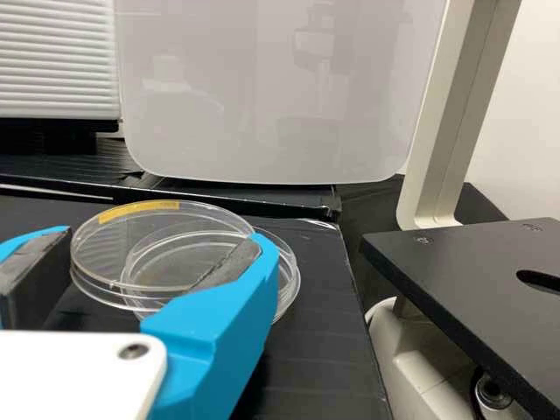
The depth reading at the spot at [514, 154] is 0.870 meters.
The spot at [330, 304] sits 0.209 meters from the camera.
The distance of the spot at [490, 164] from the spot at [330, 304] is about 0.887 meters.
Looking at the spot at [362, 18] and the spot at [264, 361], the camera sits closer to the spot at [264, 361].
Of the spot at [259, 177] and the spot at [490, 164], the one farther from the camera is the spot at [490, 164].
